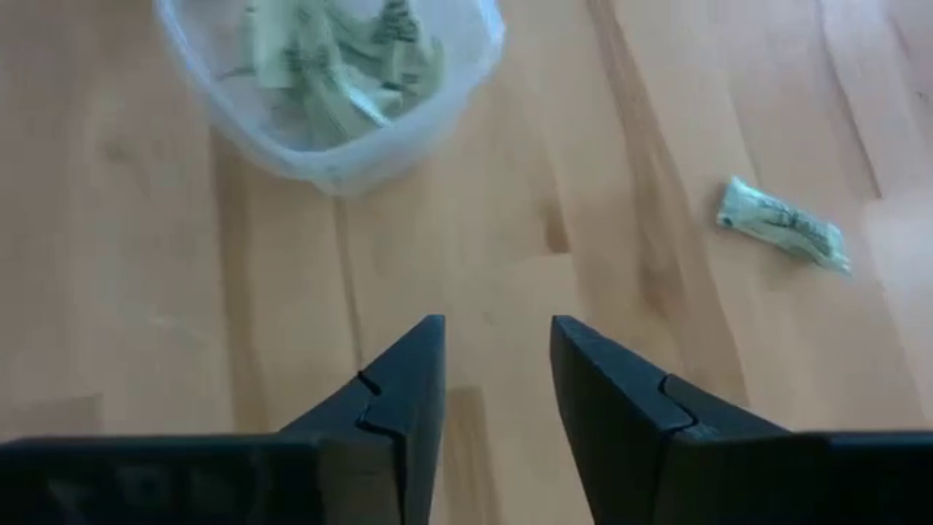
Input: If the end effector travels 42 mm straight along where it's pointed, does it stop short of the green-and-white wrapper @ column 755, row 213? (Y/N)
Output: Y
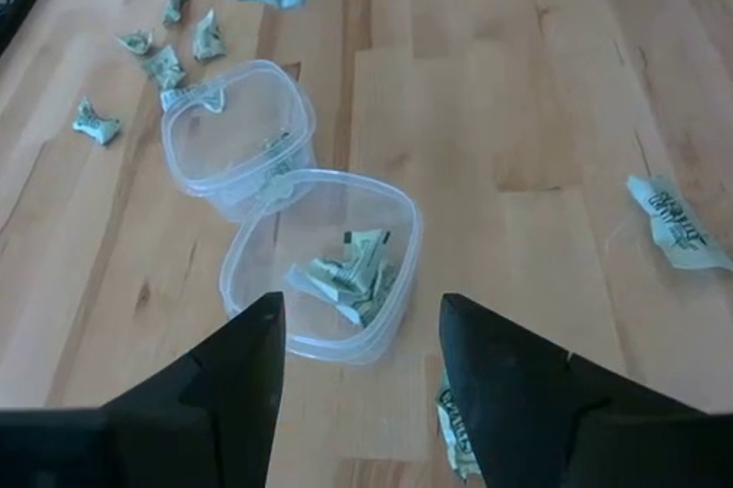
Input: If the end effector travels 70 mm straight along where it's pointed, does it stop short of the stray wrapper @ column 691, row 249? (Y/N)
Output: Y
